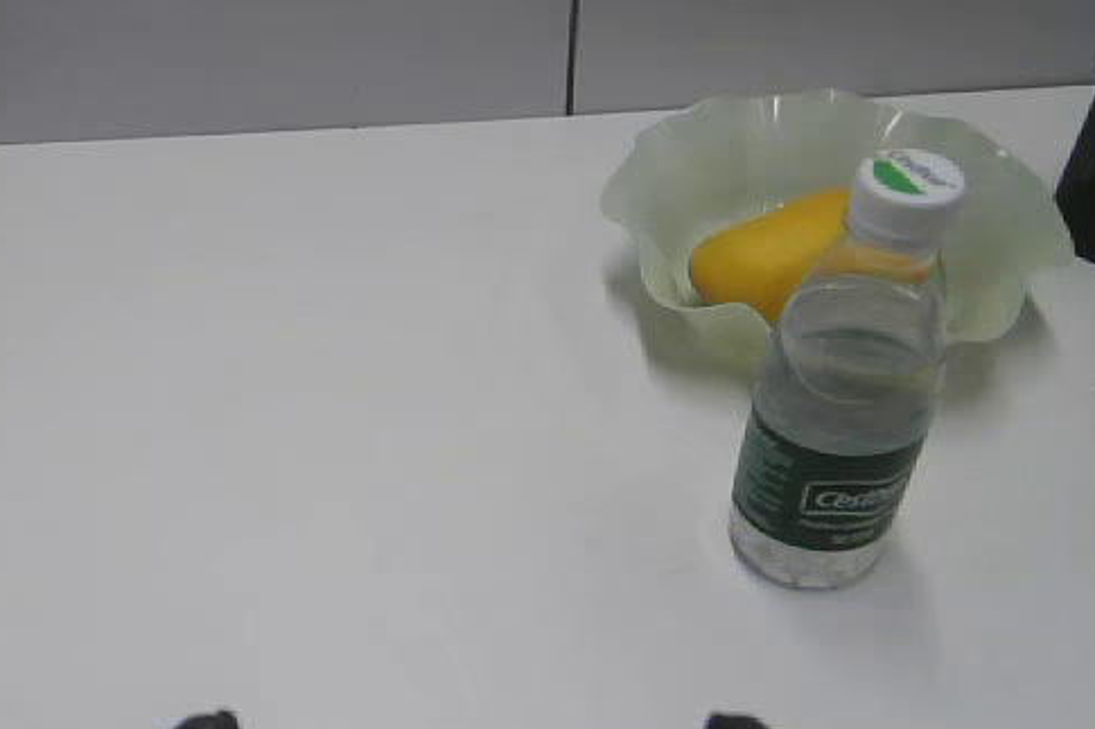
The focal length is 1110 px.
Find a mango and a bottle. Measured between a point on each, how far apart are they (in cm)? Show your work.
Mango: pixel (752, 265), depth ≈ 51.8 cm
Bottle: pixel (850, 384), depth ≈ 36.7 cm
Gap across the image ≈ 7.2 cm
Depth gap = 51.8 − 36.7 = 15.1 cm
Total distance = √(gap across the image² + depth gap²) = √(7.2² + 15.1²) = 16.7 cm
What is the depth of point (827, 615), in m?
0.432
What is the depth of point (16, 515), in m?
0.479
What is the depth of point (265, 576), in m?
0.452
